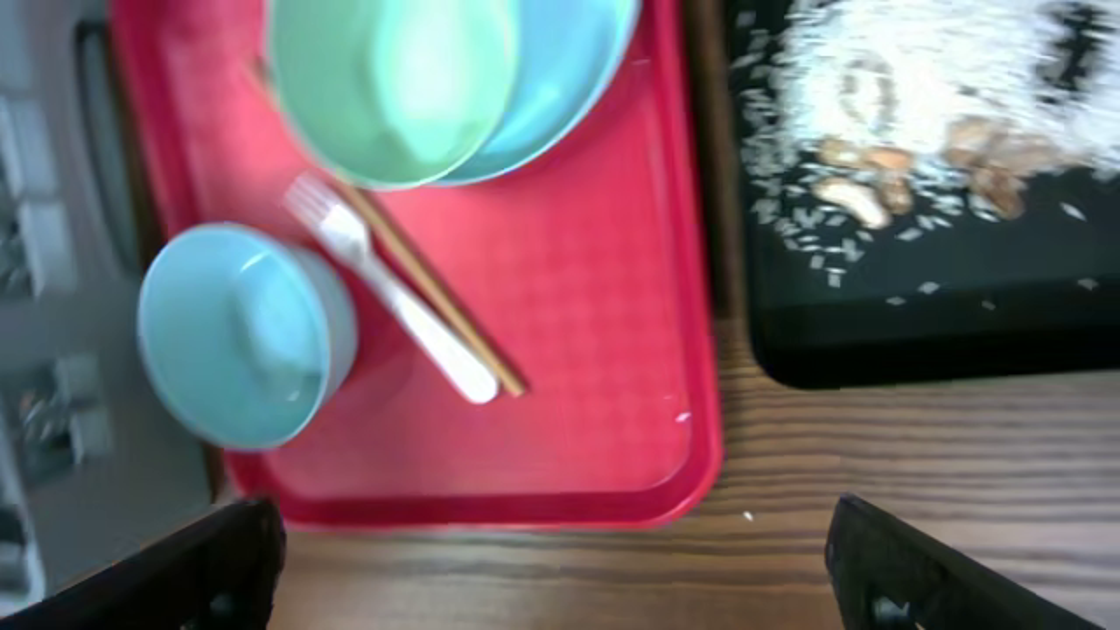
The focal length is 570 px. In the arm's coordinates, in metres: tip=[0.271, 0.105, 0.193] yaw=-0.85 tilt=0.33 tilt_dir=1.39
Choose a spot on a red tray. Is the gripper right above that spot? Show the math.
Red tray: pixel (562, 247)
Where the gripper would land: (639, 316)
Error right in the picture ≈ -0.040 m
Error up in the picture ≈ 0.034 m
Picture right, in the arm's axes = (cos(yaw), sin(yaw)) = (cos(-0.85), sin(-0.85)) = (0.660, -0.751)
Picture up, in the arm's axes = (-sin(yaw), cos(yaw)) = (0.751, 0.660)
Move = error right × picture right + error up × picture up = -0.040 × (0.660, -0.751) + 0.034 × (0.751, 0.660) = (-0.001, 0.052) m
Goal = tip + move = (0.271, 0.105) + (-0.001, 0.052) = (0.270, 0.157) m
Length of the move = √((-0.001)² + 0.052²) = 0.052 m
Lined up (within 0.02 m)? 0.052 ≥ 0.02, so no
